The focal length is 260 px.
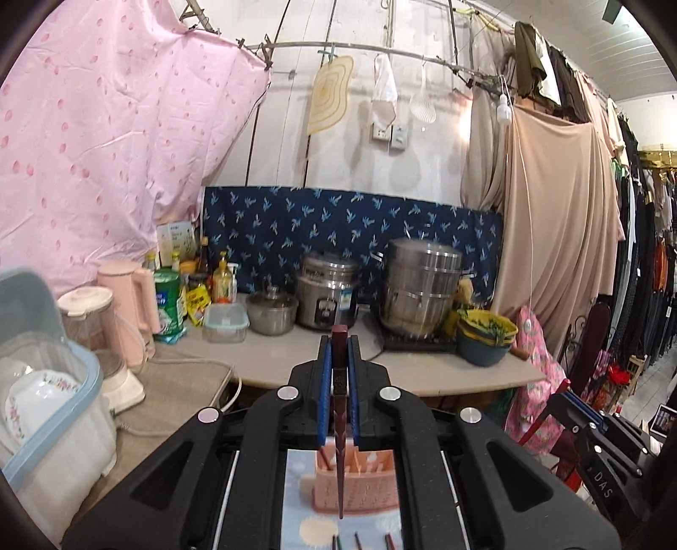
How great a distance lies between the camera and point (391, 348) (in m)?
0.855

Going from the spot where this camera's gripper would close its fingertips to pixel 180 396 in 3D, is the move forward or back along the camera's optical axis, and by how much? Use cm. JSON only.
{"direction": "forward", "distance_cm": 31.0}

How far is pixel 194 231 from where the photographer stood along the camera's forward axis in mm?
1089

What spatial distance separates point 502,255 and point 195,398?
1.300 meters

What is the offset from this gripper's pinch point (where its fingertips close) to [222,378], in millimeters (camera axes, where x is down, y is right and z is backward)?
(216, -282, -416)

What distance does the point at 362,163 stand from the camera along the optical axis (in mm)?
1175

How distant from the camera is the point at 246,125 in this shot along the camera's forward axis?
3.577 feet

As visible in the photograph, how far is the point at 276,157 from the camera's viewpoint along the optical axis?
1.142 metres

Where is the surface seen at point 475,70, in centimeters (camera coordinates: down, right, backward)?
(-105.6, 70.6, -89.3)

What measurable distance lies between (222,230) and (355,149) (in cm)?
74.1

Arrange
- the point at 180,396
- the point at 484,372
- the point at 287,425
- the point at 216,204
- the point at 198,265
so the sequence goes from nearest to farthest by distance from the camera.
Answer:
the point at 287,425 → the point at 180,396 → the point at 484,372 → the point at 198,265 → the point at 216,204

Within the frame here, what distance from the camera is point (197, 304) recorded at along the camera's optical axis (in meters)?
0.864

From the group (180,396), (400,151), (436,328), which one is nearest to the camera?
(180,396)

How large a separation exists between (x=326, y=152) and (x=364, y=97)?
363 mm

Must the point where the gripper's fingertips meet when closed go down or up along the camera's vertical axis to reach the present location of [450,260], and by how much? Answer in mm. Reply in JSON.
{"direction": "up", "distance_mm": 79}

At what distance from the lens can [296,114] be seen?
109.7 centimetres

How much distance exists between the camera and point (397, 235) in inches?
44.81

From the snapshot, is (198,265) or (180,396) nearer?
(180,396)

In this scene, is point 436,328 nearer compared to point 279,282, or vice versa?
point 436,328

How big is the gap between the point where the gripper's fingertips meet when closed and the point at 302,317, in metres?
0.830

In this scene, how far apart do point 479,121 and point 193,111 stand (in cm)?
132.6

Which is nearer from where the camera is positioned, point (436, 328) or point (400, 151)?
point (436, 328)

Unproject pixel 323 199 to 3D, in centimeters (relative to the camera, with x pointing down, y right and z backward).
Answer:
(-32.3, -6.7, -109.1)

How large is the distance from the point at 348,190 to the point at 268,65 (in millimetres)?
785

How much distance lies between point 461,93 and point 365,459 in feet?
5.332

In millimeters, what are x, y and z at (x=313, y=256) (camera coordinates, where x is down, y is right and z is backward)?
(-65, -94, -935)

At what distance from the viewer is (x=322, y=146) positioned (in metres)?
1.145
